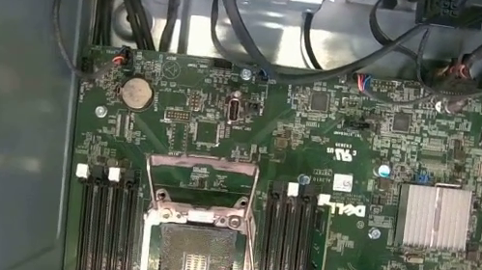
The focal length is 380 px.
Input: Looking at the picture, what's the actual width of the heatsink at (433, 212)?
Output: Around 0.047 meters, I'd say.
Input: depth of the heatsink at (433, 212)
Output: It's 0.257 meters away.
